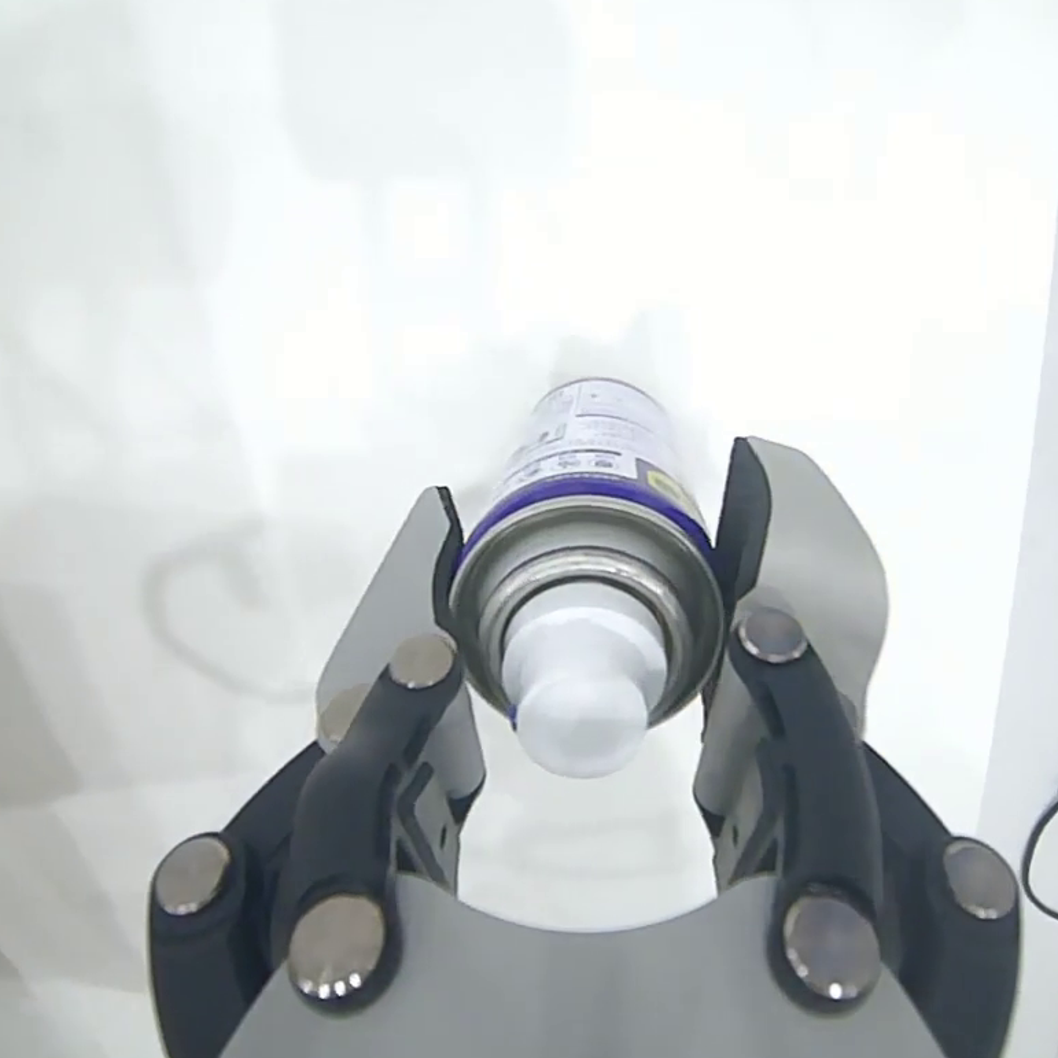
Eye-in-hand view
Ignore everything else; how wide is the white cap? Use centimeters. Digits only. 2.1
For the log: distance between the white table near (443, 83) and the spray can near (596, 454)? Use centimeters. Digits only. 11.0
